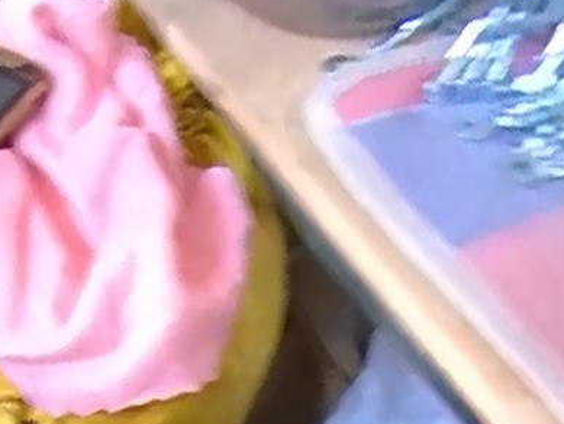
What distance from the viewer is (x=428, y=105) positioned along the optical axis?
1.493ft

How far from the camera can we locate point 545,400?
1.134 ft

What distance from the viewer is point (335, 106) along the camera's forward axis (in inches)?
17.66

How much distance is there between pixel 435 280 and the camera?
38.0cm

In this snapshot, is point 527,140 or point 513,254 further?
point 527,140

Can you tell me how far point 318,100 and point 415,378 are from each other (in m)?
0.17

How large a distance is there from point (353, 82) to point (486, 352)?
162mm

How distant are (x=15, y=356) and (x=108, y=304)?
48 millimetres

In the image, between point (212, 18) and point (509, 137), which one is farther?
point (212, 18)

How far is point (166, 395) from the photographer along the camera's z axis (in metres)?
0.43

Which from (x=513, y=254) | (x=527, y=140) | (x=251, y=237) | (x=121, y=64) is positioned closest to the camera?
(x=513, y=254)

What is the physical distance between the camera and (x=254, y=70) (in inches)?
19.11

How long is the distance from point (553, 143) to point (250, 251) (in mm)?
156

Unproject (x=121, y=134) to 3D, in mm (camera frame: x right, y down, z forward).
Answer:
(-86, -41, 490)

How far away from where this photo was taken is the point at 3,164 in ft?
1.57

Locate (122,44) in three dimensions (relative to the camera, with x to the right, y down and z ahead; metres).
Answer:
(-0.093, -0.097, 0.533)

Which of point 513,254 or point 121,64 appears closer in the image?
point 513,254

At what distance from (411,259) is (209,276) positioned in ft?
0.38

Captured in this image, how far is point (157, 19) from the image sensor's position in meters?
0.54

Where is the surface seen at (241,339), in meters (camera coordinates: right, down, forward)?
(-0.021, 0.063, 0.471)

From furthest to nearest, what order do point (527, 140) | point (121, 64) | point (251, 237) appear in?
point (121, 64) → point (251, 237) → point (527, 140)

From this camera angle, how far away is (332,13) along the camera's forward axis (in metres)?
0.49

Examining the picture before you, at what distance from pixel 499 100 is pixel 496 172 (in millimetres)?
49
